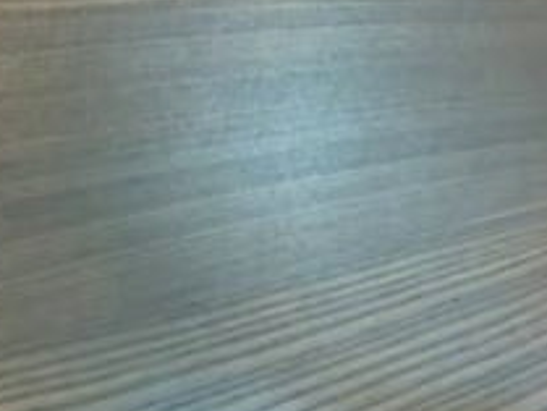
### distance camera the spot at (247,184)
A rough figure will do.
35 cm

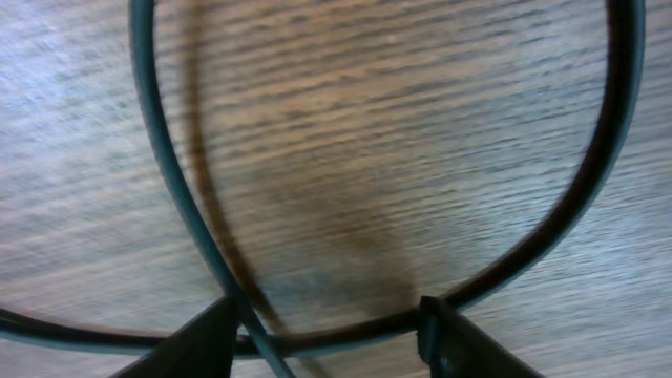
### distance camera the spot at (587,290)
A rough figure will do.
11 cm

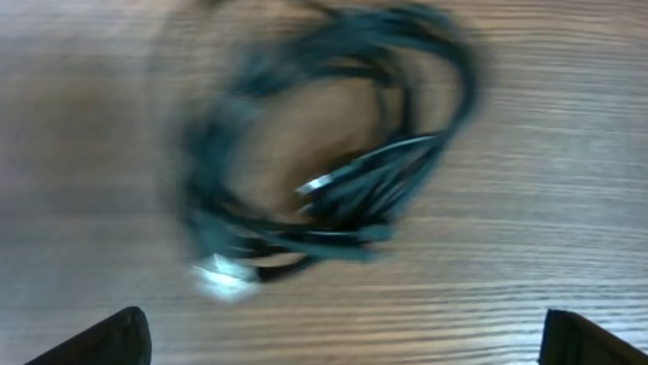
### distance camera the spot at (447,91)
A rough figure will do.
21 cm

